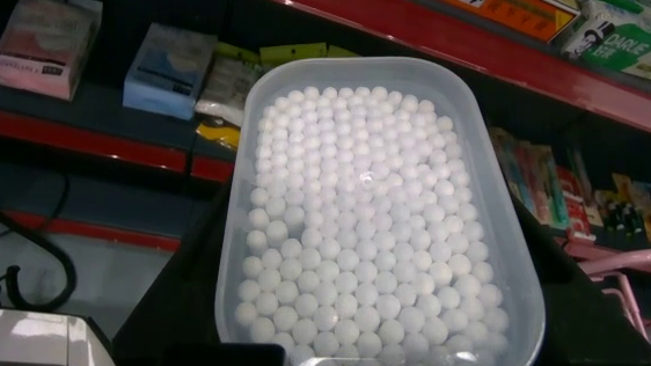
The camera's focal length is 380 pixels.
[INFO] camera depth of the spot at (649, 30): 16.5 in
[INFO] the spot at (96, 278) ↔ the spot at (23, 277) distance: 6.6 in
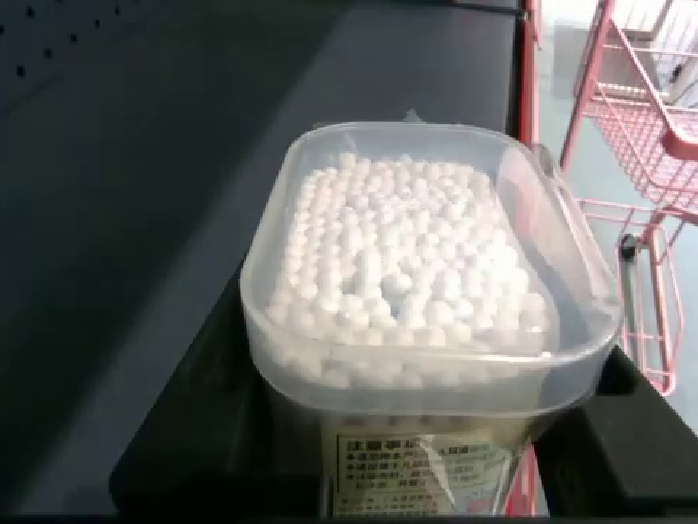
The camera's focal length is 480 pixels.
[INFO] camera depth of the spot at (165, 96): 11.5 in
[INFO] the spot at (156, 188) ↔ the spot at (165, 96) distance: 3.5 in
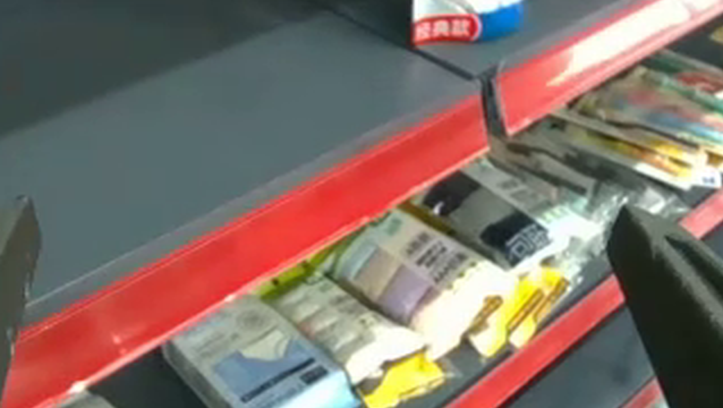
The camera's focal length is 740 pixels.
[INFO] camera depth of the spot at (164, 100): 18.4 in
[INFO] the spot at (266, 245) ↔ the spot at (406, 51) distance: 8.0 in
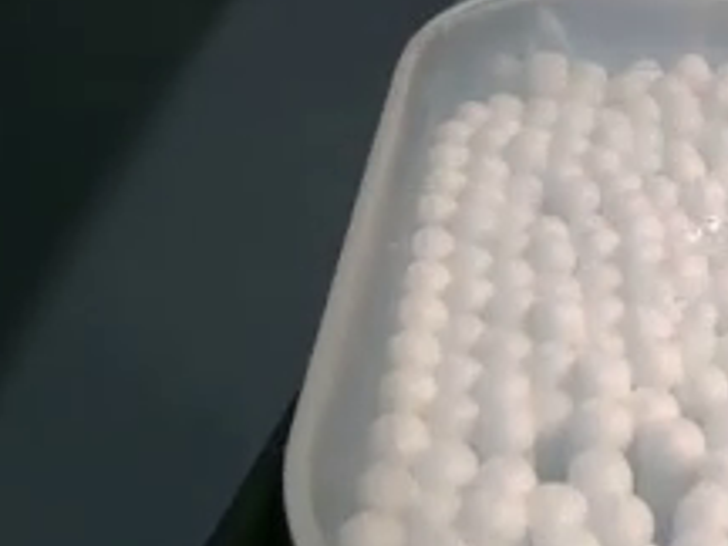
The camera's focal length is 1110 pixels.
[INFO] camera depth of the spot at (278, 75): 11.5 in
[INFO] the spot at (722, 38) ↔ the spot at (278, 75) distance: 6.4 in
